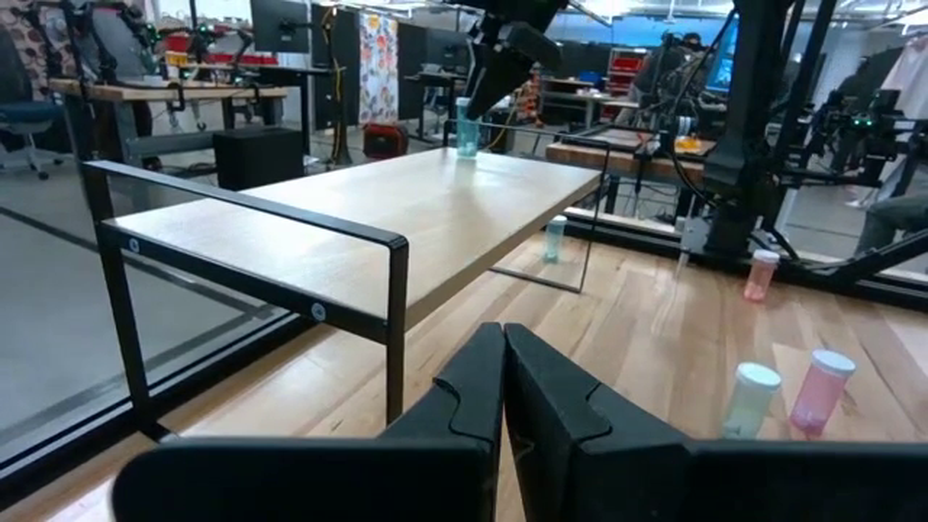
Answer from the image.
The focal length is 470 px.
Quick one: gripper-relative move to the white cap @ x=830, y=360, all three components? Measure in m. right 0.251 m, down 0.124 m and forward 0.197 m
